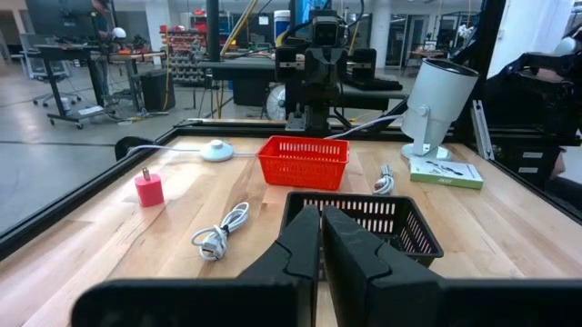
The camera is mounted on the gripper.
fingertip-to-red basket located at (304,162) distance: 38 cm
